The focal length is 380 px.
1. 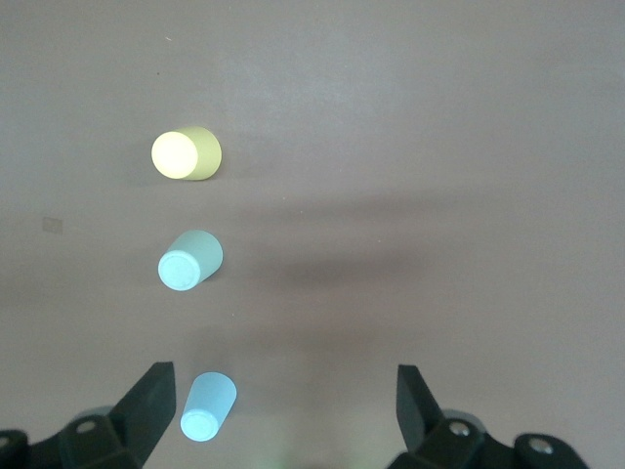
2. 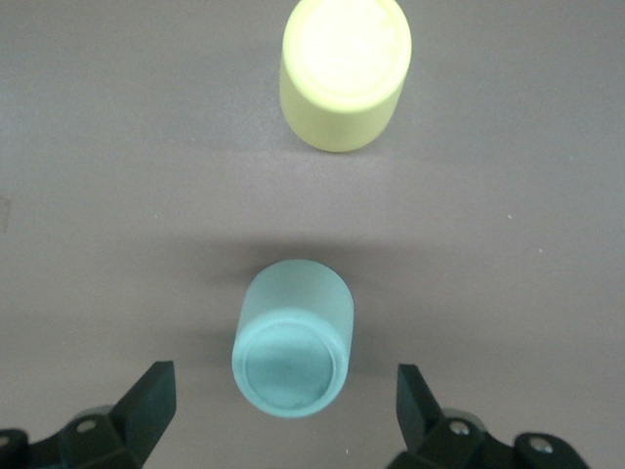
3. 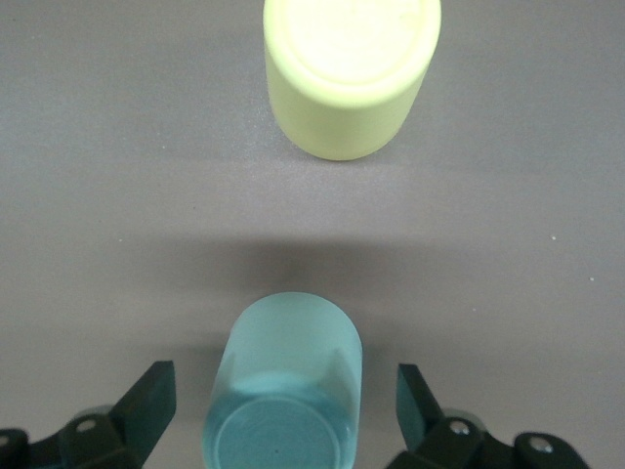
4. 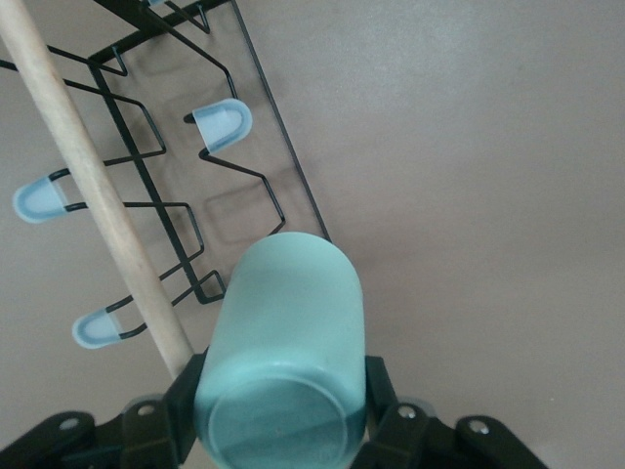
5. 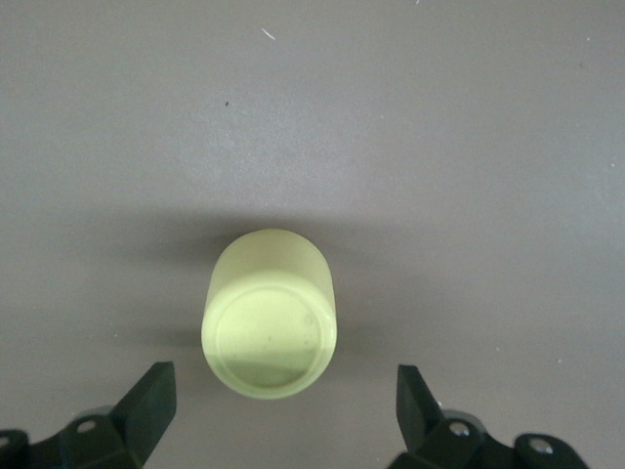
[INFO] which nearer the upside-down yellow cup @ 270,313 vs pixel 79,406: the upside-down yellow cup @ 270,313
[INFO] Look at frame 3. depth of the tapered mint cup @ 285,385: 5 in
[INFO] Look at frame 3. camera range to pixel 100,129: 8 in
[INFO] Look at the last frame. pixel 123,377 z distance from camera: 9 in
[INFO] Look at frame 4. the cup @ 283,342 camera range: 5 in
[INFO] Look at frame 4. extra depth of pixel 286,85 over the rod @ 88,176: 6 in
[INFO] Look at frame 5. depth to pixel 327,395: 10 in
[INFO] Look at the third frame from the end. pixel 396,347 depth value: 8 in
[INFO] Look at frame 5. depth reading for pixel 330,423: 10 in
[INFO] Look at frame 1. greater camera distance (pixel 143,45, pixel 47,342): pixel 47,342
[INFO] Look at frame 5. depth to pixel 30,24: 8 in
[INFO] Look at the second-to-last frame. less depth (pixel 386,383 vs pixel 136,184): pixel 386,383
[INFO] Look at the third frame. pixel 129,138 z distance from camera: 8 in
